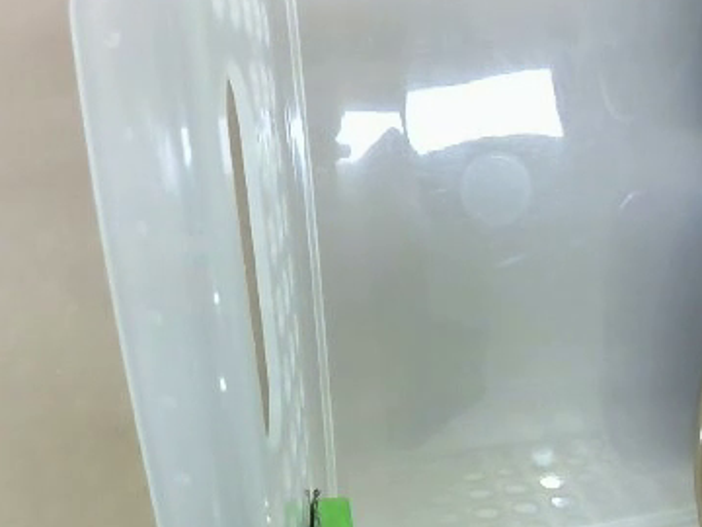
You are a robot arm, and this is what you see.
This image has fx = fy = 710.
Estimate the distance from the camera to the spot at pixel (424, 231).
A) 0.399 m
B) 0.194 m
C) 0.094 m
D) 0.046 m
B) 0.194 m
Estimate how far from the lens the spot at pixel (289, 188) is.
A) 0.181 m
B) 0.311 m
A) 0.181 m
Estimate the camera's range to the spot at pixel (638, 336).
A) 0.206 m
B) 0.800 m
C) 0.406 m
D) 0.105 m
A) 0.206 m
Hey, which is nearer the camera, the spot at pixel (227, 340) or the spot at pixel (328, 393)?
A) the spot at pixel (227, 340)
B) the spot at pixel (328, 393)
A) the spot at pixel (227, 340)
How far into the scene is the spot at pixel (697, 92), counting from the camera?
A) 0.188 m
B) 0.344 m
A) 0.188 m
